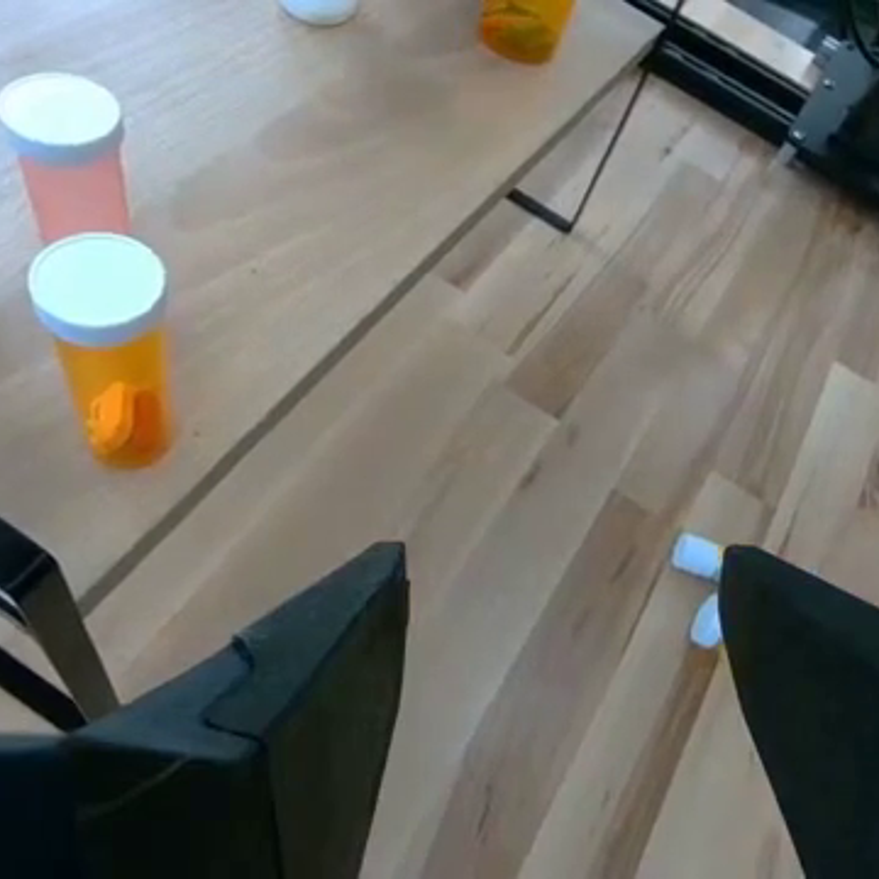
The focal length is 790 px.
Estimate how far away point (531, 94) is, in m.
0.34
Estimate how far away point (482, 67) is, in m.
0.35
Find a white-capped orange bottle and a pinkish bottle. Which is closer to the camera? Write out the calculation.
White-capped orange bottle: pixel (98, 277), depth: about 16.3 cm
Pinkish bottle: pixel (59, 113), depth: about 18.5 cm
Comparison: 16.3 < 18.5
Closer: white-capped orange bottle
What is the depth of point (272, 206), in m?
0.27
